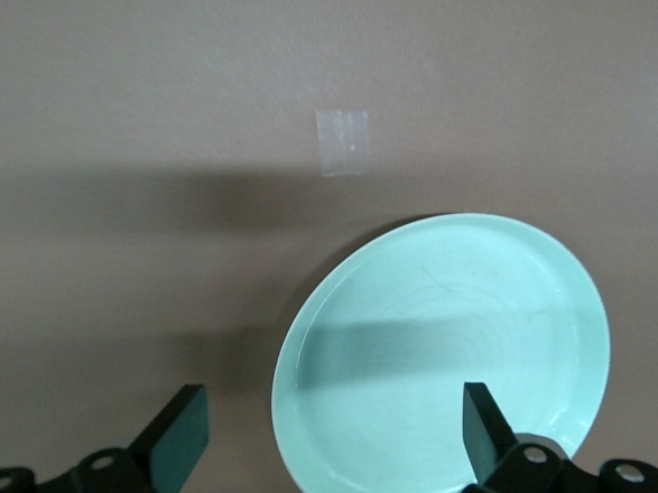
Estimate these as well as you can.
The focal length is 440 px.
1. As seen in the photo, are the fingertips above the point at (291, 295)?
no
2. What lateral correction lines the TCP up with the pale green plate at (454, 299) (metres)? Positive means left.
-0.059
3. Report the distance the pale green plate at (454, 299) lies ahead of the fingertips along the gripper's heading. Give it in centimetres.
6.6
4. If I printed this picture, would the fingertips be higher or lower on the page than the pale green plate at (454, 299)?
lower
